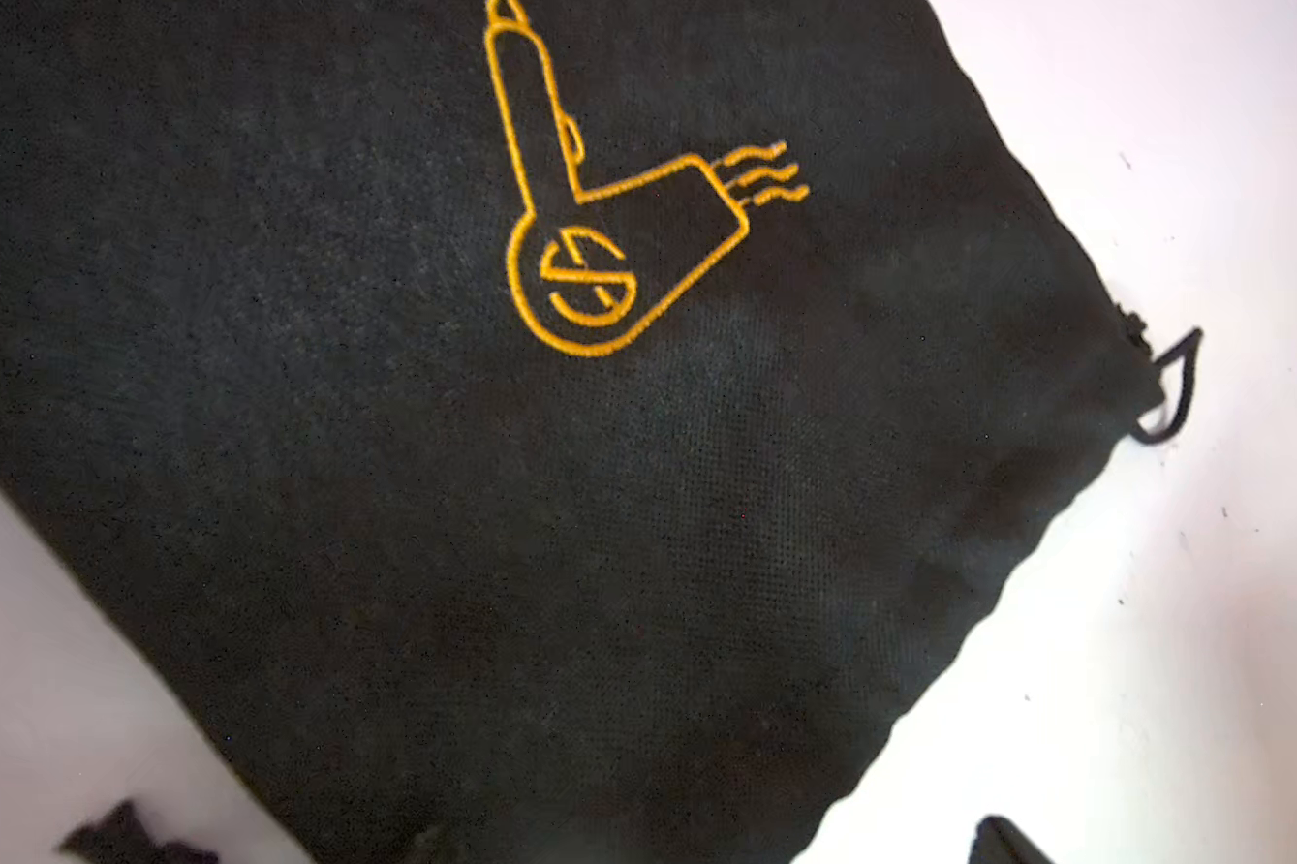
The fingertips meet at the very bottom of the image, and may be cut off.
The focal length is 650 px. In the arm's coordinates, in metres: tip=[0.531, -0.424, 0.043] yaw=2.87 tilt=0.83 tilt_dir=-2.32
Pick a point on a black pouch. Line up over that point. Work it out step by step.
Black pouch: pixel (348, 544)
Going straight down, the gripper lands at: (693, 843)
Offset right in the image ≈ -0.053 m
Offset up in the image ≈ 0.041 m
Image right, in the arm's axes = (cos(yaw), sin(yaw)) = (cos(2.87), sin(2.87)) = (-0.963, 0.268)
Image up, in the arm's axes = (-sin(yaw), cos(yaw)) = (-0.268, -0.963)
Move = offset right * image right + offset up * image up = -0.053 * (-0.963, 0.268) + 0.041 * (-0.268, -0.963) = (0.040, -0.054) m
Target = tip + move = (0.531, -0.424) + (0.040, -0.054) = (0.571, -0.478) m
Distance to move = sqrt(0.040^2 + (-0.054)^2) = 0.067 m
Lined up before the move (within 0.02 m)? 0.067 >= 0.02, so no
